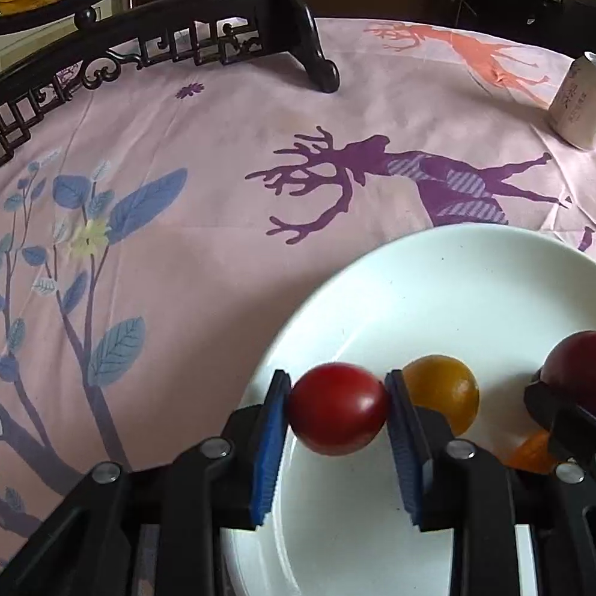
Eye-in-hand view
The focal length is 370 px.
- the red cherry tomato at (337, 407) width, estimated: 2.9 cm
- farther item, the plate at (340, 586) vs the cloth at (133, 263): the cloth
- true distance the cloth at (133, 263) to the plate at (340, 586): 19.6 cm
